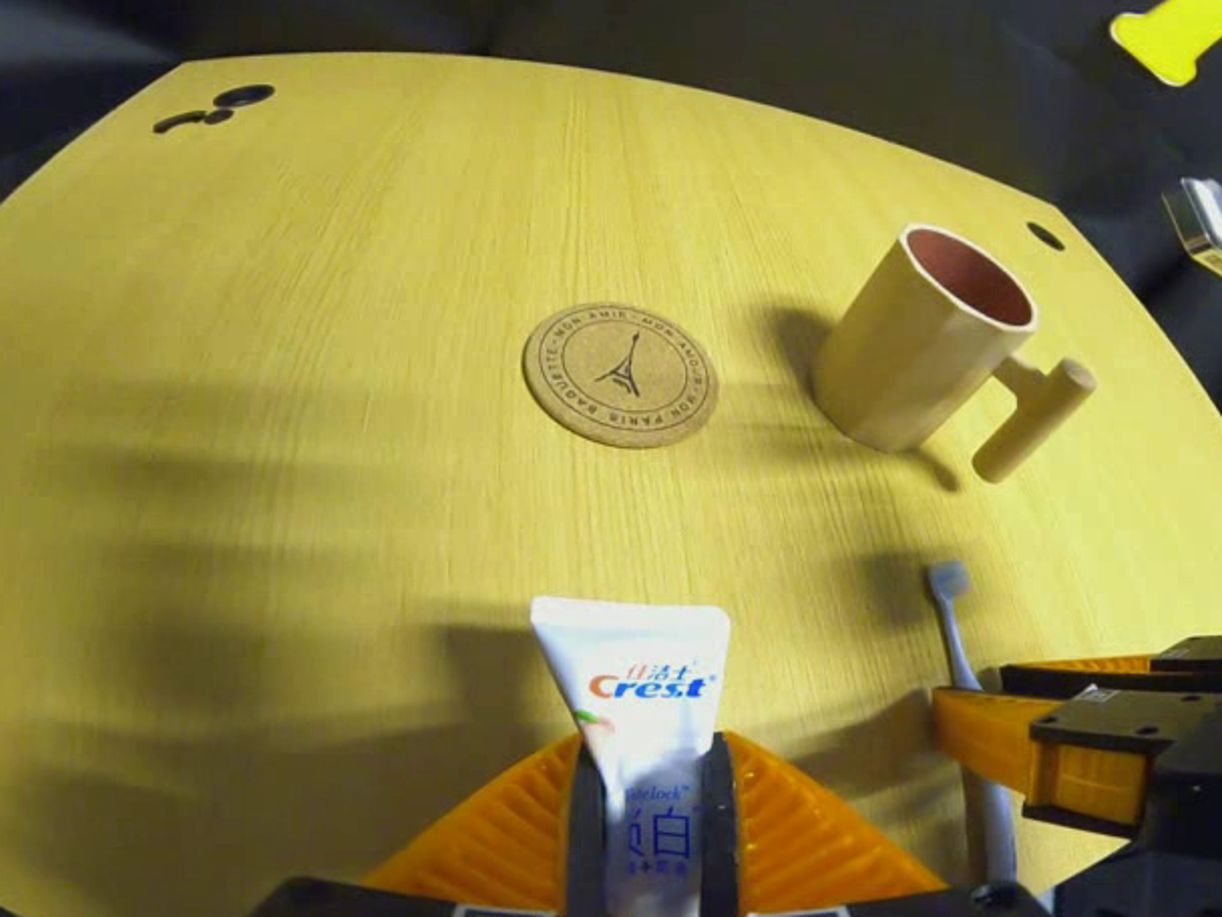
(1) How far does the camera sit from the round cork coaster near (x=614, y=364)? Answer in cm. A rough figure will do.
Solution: 29 centimeters
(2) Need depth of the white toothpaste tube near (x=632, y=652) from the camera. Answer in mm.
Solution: 119 millimeters
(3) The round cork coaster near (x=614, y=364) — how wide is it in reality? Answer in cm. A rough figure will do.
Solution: 9 centimeters
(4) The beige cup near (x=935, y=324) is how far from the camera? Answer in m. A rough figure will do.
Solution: 0.24 meters
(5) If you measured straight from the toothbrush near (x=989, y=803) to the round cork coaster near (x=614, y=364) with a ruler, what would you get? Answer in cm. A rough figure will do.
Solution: 27 centimeters
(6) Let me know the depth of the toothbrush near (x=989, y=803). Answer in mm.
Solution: 199 millimeters
